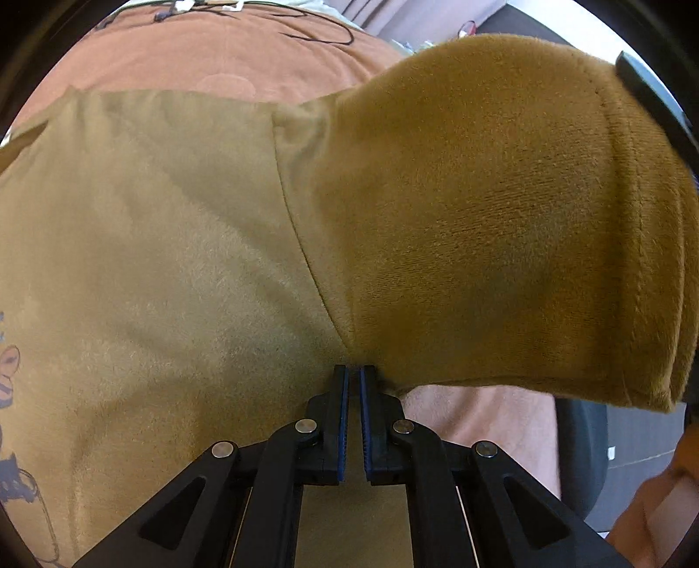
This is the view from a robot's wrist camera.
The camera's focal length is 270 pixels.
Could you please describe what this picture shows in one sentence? A black gripper is positioned over a tan garment with a printed design at its left side, part of which is raised up above a pinkish-orange cloth surface.
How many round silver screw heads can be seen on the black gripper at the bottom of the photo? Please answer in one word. Four
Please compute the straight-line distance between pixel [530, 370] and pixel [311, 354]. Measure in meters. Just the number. 0.085
